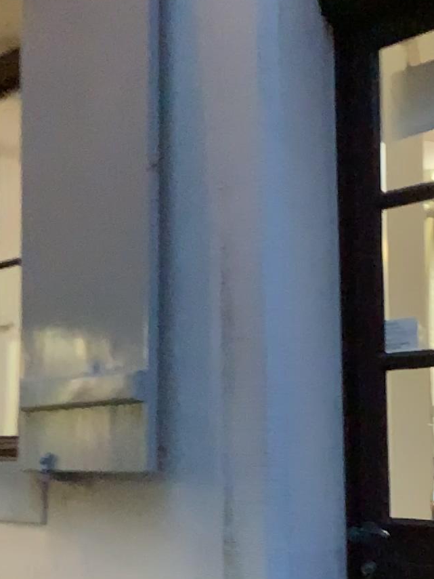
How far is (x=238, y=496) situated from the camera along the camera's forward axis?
2.35 meters

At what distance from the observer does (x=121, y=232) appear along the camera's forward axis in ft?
8.59

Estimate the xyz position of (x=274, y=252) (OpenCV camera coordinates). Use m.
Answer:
(0.12, -0.08, 2.35)

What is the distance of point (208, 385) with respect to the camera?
8.03ft

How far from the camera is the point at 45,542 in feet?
9.62

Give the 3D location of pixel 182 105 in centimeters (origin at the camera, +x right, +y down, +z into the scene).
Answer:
(-8, -43, 255)

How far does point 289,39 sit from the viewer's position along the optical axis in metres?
2.43

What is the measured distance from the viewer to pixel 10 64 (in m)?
3.82

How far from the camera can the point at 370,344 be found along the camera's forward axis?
2.39 meters

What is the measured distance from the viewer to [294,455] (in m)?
2.29

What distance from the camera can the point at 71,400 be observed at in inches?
108
